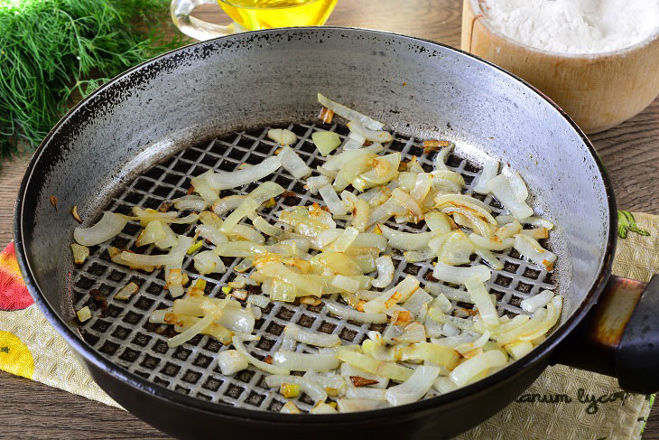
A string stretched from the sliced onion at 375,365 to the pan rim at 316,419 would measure 83 mm.
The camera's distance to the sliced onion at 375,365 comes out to 523 mm.
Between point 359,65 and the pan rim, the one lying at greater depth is point 359,65.
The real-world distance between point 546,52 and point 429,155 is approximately 94 mm.
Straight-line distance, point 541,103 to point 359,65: 123 mm.
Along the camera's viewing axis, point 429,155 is 658 mm out.
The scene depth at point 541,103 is 614 mm.
